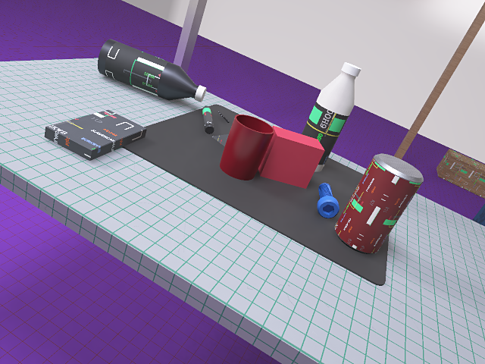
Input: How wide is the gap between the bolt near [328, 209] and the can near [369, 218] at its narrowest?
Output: 9 millimeters
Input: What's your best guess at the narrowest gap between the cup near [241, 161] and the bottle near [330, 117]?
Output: 125 millimeters
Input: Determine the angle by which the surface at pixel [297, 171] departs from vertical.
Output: 0°
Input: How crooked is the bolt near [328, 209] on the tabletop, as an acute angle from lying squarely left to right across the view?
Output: 83°
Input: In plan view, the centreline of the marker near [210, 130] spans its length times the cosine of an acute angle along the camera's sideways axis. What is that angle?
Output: 82°
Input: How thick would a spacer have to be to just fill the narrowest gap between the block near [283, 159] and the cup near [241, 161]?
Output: 8 millimeters
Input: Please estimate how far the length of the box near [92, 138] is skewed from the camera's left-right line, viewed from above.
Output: 70°
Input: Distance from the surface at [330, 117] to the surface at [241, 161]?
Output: 199 millimeters
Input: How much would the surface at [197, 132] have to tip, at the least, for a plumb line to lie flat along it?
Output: 90°
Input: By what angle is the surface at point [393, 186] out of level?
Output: 90°
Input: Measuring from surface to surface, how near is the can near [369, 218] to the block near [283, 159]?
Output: 93 millimeters
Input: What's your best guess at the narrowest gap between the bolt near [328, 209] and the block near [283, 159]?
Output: 17 millimeters
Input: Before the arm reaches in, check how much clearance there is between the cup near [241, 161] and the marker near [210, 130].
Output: 90 millimeters
